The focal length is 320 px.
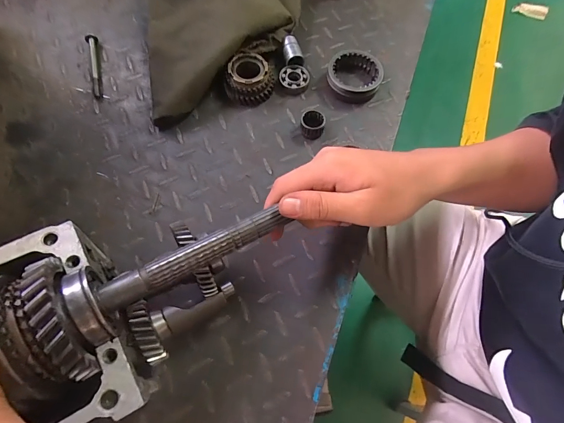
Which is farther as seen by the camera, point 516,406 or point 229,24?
point 229,24

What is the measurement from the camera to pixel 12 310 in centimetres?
17.7

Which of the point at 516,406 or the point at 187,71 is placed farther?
the point at 187,71

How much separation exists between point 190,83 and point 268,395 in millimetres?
339

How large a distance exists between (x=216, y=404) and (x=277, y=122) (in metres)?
0.313

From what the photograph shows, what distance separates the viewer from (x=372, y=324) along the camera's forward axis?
3.058ft

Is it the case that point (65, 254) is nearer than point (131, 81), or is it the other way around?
point (65, 254)

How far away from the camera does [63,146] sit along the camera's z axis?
0.384 metres

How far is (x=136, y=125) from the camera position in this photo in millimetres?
396

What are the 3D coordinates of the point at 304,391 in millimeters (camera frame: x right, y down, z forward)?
(20, 160, 284)

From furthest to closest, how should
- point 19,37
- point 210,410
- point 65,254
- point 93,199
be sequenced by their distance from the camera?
point 19,37, point 93,199, point 210,410, point 65,254

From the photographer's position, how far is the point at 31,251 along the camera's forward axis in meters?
0.221

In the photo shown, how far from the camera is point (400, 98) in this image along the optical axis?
1.381 feet

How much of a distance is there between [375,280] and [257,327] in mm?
270

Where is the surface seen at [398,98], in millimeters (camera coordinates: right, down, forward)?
(153, -149, 421)

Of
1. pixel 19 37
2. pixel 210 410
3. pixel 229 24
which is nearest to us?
pixel 210 410

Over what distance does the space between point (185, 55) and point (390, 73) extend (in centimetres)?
27.1

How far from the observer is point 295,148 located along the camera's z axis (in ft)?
1.271

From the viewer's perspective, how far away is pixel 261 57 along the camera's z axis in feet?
1.325

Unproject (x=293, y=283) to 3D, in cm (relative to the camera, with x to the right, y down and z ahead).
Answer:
(1.2, 7.3, 32.4)

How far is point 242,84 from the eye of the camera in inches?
15.37

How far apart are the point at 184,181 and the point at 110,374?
0.708 ft

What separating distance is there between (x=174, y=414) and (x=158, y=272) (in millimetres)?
143
